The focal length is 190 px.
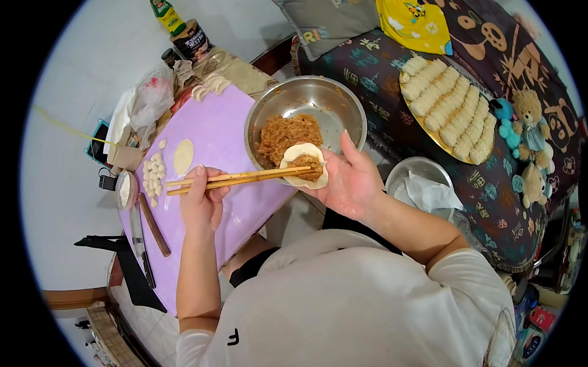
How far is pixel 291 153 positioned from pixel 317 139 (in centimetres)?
14.1

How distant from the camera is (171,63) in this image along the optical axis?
0.501 m

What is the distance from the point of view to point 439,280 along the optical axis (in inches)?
6.52

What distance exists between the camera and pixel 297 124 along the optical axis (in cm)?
39.6

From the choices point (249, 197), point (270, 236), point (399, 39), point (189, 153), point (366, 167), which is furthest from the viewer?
point (270, 236)

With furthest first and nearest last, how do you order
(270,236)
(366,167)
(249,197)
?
(270,236) > (249,197) > (366,167)

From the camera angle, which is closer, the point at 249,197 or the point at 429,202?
the point at 249,197

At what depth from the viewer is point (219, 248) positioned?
0.411 metres

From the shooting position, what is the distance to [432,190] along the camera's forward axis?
0.582 metres

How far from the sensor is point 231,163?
1.472ft

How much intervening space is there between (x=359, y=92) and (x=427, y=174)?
41.6cm

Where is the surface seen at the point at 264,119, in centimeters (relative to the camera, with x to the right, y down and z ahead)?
(-10.0, -15.1, 41.7)

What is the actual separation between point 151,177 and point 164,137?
13.8 centimetres

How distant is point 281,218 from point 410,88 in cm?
79.7

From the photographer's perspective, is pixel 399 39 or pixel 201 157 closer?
pixel 201 157

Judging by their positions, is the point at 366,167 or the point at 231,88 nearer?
the point at 366,167

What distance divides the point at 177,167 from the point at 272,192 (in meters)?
0.316

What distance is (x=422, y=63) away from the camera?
19.93 inches

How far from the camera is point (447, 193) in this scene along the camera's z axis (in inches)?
21.39

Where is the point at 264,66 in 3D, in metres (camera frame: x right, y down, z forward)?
(-0.266, -0.730, 0.992)

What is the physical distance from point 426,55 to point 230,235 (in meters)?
0.978

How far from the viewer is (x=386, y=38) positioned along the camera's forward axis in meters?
0.579

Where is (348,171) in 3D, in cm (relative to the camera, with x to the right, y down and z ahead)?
(5.6, -1.7, 25.2)
